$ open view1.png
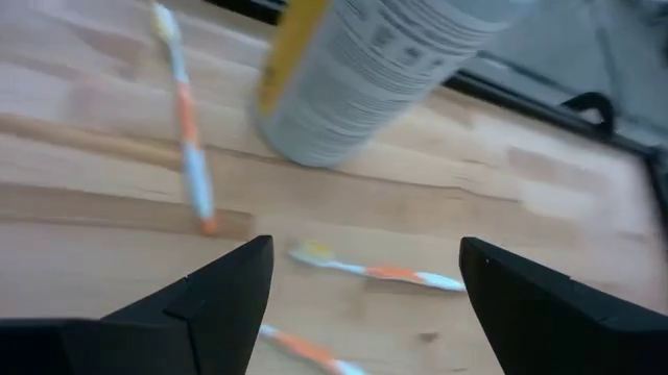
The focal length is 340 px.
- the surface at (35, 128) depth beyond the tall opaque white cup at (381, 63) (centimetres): 3.5
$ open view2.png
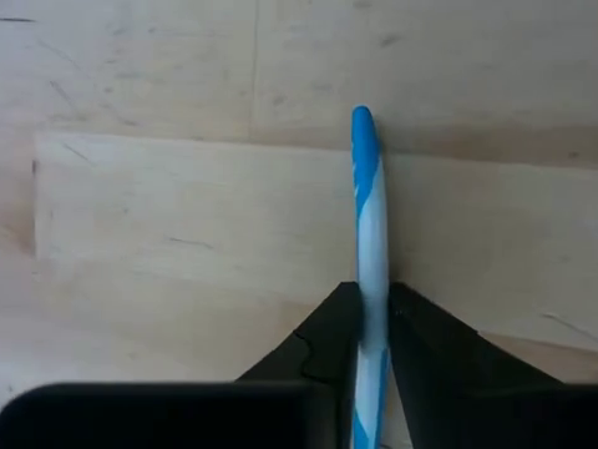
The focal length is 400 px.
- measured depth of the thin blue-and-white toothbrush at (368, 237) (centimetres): 9.9
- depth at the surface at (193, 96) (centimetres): 11.9
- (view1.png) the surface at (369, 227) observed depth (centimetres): 30.2
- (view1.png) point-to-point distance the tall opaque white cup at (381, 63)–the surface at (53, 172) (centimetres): 21.4
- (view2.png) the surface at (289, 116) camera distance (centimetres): 10.9
